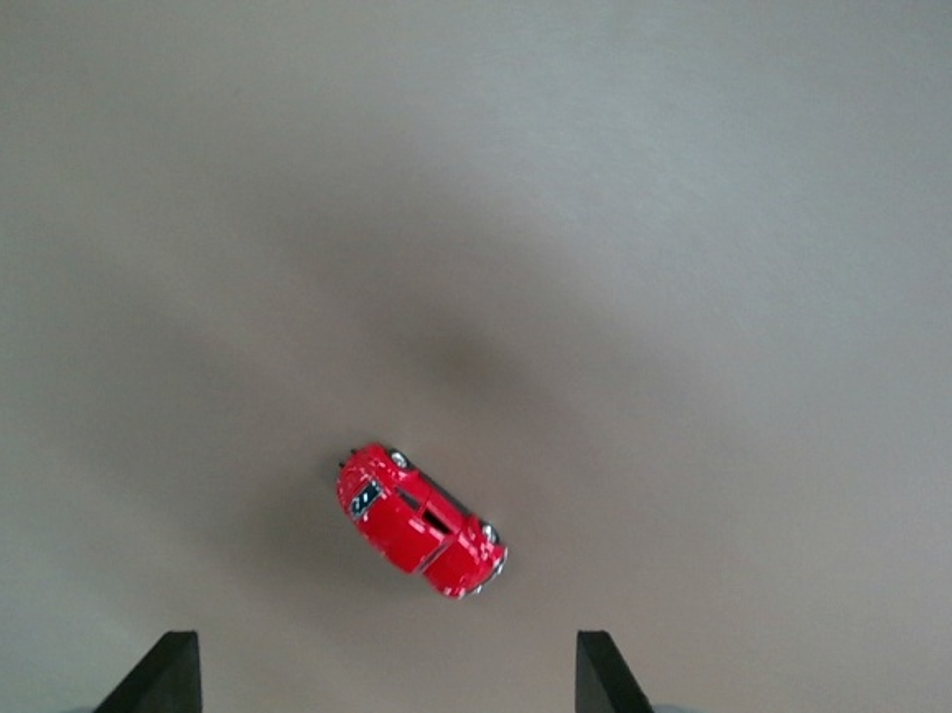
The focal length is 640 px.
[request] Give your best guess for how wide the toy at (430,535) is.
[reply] approx. 0.050 meters
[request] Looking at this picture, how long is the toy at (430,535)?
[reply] approx. 0.104 meters
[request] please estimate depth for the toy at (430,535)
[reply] approx. 0.343 meters
